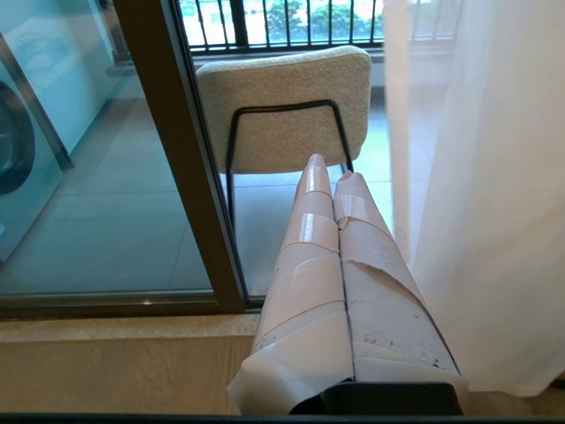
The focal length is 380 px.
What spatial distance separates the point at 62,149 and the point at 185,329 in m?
0.73

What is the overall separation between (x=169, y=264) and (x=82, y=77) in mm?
627

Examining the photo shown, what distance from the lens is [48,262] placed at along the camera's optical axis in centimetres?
124.3

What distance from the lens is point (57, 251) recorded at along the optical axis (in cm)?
120.3

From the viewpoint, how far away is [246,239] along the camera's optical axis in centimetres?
166.5

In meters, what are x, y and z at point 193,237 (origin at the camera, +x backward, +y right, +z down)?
(-1.137, -0.263, 0.077)

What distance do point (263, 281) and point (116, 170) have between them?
0.73 m

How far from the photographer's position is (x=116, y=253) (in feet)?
3.94

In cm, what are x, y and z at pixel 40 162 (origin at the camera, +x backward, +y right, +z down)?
(-95.4, -59.5, -12.1)

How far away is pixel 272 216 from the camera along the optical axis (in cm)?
174.7

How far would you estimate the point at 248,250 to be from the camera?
1.62 meters

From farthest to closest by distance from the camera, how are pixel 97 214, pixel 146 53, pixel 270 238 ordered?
1. pixel 270 238
2. pixel 97 214
3. pixel 146 53

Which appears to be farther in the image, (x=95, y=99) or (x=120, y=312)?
(x=120, y=312)

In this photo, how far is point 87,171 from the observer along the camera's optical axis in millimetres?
968

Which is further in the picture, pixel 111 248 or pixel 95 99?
pixel 111 248

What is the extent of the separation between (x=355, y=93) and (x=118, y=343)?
116.3cm

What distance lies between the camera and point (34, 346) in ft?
4.42
